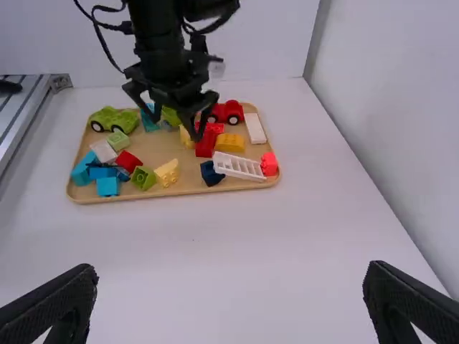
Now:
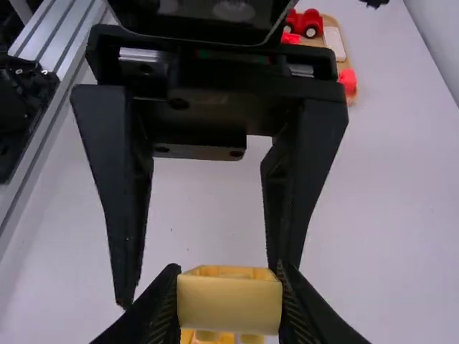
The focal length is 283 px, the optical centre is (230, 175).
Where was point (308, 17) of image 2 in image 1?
[230, 107]
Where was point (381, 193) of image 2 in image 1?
[313, 269]
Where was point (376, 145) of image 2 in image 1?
[303, 220]
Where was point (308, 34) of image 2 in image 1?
[231, 122]
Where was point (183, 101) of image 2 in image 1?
moved
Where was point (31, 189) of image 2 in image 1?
out of view
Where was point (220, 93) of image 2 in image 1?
moved
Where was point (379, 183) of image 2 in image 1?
[310, 258]
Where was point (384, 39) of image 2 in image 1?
[298, 119]
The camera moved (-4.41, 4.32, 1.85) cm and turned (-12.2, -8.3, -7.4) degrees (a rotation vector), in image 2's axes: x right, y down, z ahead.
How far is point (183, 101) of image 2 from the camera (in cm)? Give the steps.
Same point in image 1: it moved, so can't triangulate
Depth ~ 11.5 cm
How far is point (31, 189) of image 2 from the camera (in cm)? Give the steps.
Same point in image 1: out of view, so can't triangulate
Depth ~ 38.8 cm
